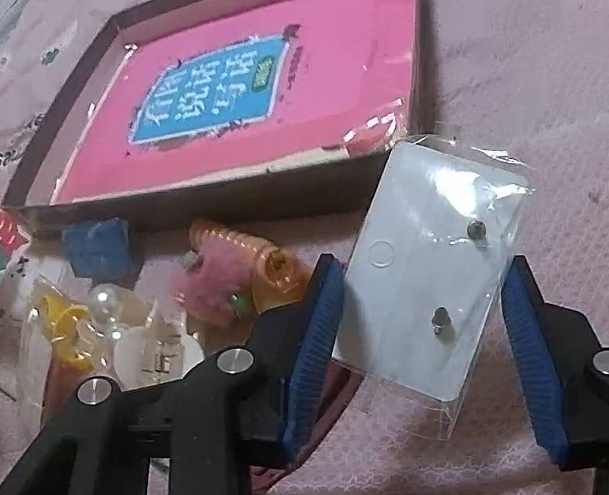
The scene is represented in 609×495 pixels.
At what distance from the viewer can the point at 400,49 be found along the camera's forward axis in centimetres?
27.6

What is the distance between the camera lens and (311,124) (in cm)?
27.2

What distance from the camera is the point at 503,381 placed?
161 millimetres

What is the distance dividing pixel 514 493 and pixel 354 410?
0.225ft

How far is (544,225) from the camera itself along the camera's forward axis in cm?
18.1

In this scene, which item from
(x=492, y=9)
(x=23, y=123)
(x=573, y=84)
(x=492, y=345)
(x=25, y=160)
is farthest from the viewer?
(x=23, y=123)

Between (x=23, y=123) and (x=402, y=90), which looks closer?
(x=402, y=90)

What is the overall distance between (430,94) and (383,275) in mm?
153

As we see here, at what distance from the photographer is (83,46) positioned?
46.3cm

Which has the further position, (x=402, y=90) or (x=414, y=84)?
(x=402, y=90)

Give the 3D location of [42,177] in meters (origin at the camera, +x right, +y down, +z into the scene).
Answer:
(-0.215, -0.044, 0.349)

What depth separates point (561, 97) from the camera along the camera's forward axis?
206mm

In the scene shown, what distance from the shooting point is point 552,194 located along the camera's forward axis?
0.18 m

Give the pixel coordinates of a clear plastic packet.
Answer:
(435, 263)

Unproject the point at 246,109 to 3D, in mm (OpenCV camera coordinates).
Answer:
(-39, -87, 304)

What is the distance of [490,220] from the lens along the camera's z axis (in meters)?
0.12

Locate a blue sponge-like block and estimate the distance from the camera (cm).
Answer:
[97,247], 25.5 cm

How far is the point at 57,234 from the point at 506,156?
0.971 feet

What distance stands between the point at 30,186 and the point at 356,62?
26.9 centimetres
